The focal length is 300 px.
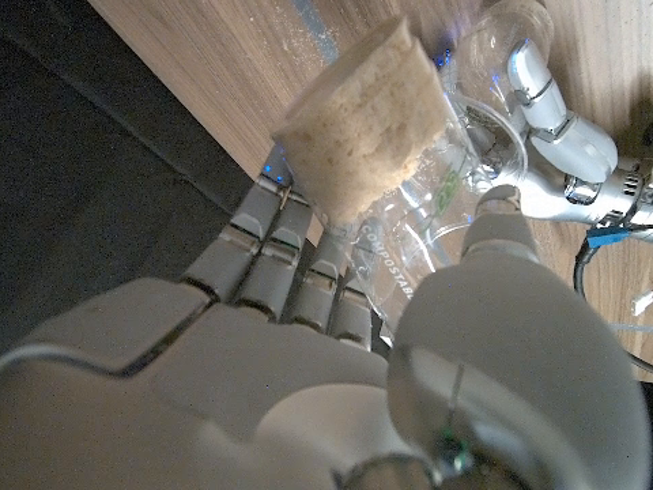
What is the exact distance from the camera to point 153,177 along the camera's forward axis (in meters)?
0.439

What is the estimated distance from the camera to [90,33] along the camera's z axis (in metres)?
0.411

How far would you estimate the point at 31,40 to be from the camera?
371 millimetres

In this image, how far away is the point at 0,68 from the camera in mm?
351

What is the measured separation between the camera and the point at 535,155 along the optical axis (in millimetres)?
229

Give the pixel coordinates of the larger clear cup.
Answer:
[369, 129]

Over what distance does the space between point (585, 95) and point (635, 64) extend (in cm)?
3.4

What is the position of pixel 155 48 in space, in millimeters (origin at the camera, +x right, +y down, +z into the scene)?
(-217, -232, 407)

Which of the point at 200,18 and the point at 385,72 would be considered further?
the point at 200,18

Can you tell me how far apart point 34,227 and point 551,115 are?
0.497 meters

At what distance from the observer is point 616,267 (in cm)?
38.1

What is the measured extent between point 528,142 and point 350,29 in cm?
18.9

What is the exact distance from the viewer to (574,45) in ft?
0.771

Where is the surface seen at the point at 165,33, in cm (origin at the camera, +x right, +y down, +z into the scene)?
(-19.4, -23.6, 38.4)

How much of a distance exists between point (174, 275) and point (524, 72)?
0.447 meters

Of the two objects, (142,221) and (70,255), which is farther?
(142,221)

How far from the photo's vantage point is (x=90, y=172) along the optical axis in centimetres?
39.2

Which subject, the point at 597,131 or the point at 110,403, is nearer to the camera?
the point at 110,403
